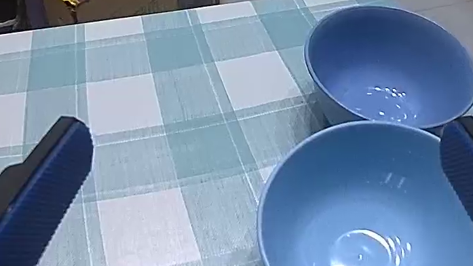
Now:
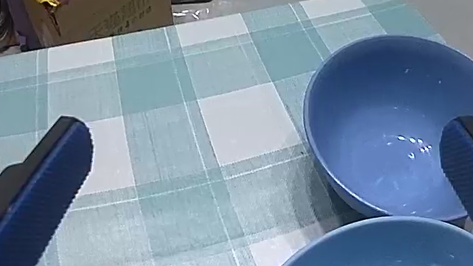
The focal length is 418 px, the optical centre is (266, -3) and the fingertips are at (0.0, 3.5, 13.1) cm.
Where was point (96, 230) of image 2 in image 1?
[128, 159]
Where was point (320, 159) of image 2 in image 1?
[322, 89]
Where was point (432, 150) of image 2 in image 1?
[414, 102]
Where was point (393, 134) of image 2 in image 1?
[383, 87]
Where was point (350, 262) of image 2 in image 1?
[345, 165]
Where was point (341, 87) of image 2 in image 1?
[337, 46]
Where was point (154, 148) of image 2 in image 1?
[179, 95]
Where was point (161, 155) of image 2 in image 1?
[185, 101]
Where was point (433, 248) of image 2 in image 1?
[415, 157]
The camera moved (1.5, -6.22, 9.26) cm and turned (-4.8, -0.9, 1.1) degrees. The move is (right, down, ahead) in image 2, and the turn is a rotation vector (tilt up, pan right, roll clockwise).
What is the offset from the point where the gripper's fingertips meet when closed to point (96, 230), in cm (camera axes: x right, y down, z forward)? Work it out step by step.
Match in image 1: (128, 159)
Lens distortion: too large to triangulate
Depth by eye ≈ 27.2 cm
Right of the camera ≈ -13.4 cm
Down from the camera ≈ 18.4 cm
From the fingertips = (right, down, depth) − fingertips = (-13.4, 18.4, 27.2) − (0.0, 3.5, 13.1) = (-13.4, 14.9, 14.1) cm
If I closed now, would that point be between the fingertips? no
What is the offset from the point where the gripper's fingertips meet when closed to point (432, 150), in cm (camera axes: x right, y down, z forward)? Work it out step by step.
Match in image 1: (414, 102)
Lens distortion: too large to triangulate
Depth by eye ≈ 32.9 cm
Right of the camera ≈ 14.6 cm
Down from the camera ≈ 13.5 cm
From the fingertips = (right, down, depth) − fingertips = (14.6, 13.5, 32.9) − (0.0, 3.5, 13.1) = (14.6, 10.0, 19.8) cm
If I closed now, would that point be between the fingertips? no
